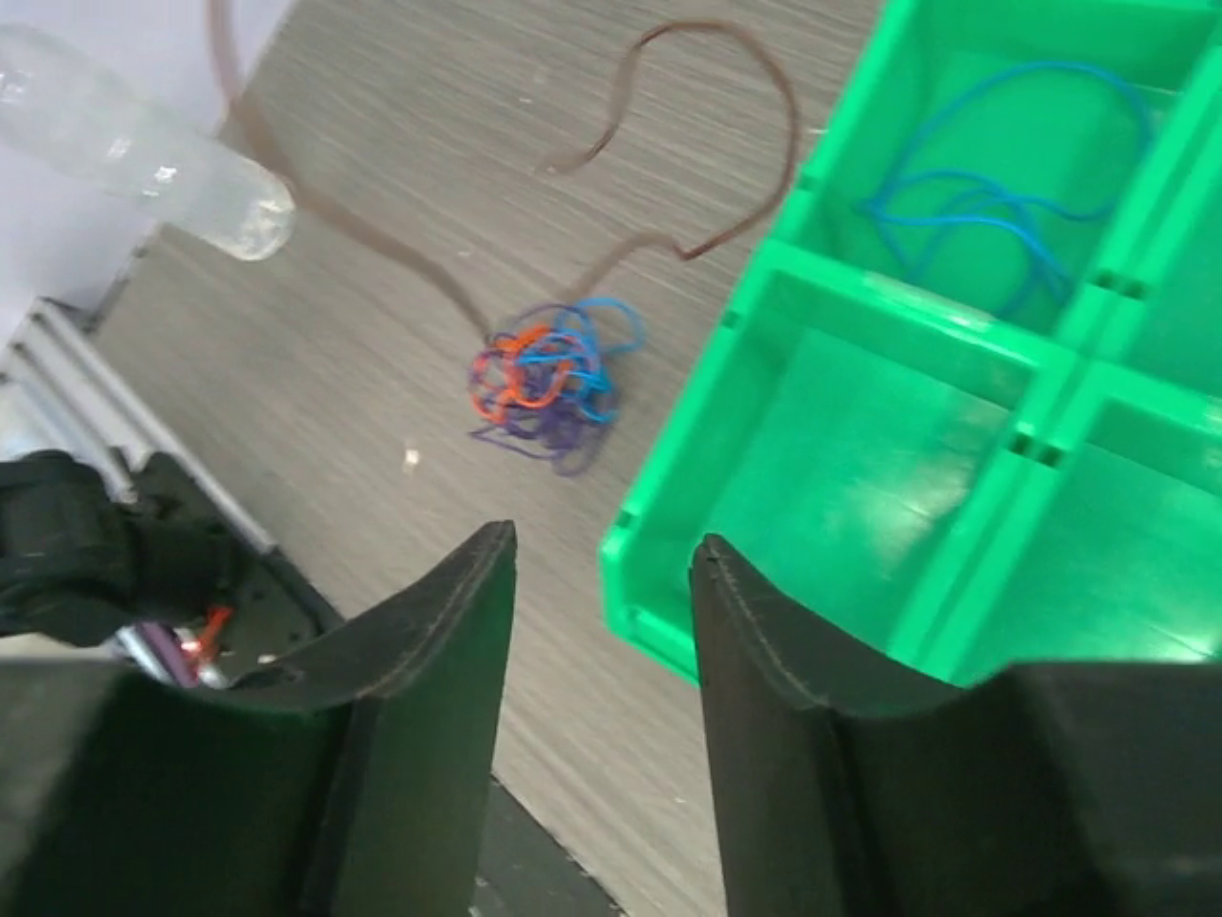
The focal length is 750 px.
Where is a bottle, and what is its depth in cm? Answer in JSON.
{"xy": [69, 113], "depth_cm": 38.9}
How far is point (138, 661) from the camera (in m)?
0.500
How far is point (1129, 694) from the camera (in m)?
0.034
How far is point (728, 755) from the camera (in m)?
0.094
